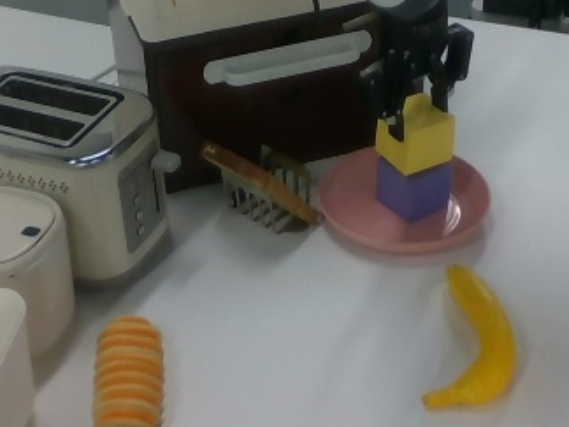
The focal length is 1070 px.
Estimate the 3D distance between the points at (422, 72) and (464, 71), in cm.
5.8
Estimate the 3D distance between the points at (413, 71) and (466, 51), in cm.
7.4
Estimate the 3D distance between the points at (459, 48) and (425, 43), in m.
0.083
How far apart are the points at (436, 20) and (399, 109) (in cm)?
11.6
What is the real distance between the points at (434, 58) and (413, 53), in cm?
2.5
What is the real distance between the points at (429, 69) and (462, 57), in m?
0.043
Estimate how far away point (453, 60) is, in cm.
118.7
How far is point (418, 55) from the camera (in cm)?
113.3
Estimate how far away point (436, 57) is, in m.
1.134
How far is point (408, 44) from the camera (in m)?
1.097
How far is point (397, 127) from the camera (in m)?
1.176
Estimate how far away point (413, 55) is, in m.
1.130
